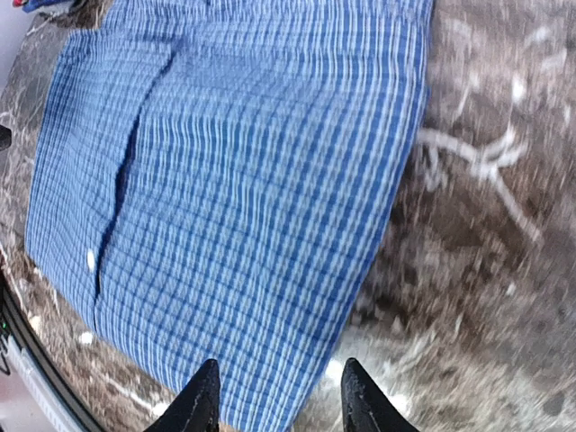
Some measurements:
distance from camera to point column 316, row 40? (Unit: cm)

13.3 centimetres.

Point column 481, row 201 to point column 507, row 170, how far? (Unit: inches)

0.8 inches.

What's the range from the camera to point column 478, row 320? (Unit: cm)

12.1 centimetres.

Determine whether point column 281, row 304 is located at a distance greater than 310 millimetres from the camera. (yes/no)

No.

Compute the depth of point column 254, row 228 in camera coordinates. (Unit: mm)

136 millimetres.

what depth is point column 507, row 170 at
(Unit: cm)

11.9 centimetres.

